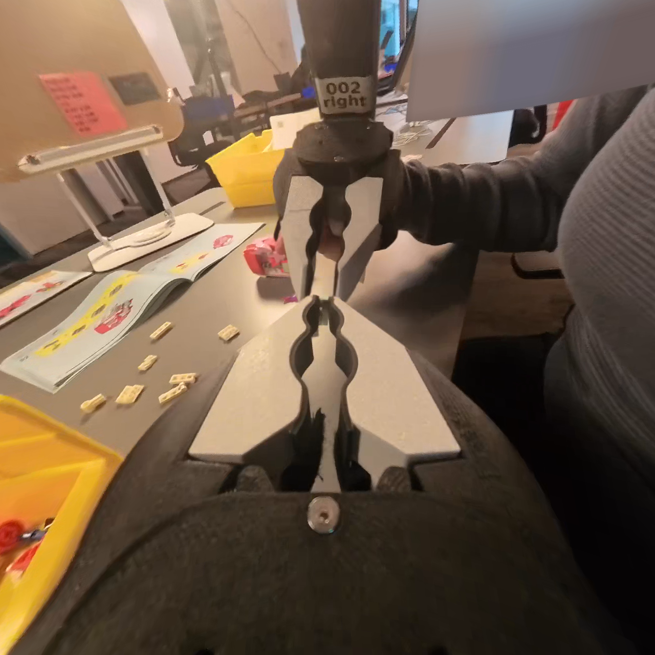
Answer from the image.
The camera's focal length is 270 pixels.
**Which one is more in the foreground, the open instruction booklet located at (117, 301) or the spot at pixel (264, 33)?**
The open instruction booklet located at (117, 301) is closest.

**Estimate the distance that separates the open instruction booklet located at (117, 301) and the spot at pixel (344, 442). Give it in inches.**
Around 13.8 inches, point to point.

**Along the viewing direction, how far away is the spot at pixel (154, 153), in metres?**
Maybe 3.800 metres.

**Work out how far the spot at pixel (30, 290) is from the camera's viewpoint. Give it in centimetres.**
Approximately 45.5 centimetres.

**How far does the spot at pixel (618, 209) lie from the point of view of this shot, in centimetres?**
Maybe 15.3 centimetres.

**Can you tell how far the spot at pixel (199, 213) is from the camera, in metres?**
Looks like 0.647 metres.

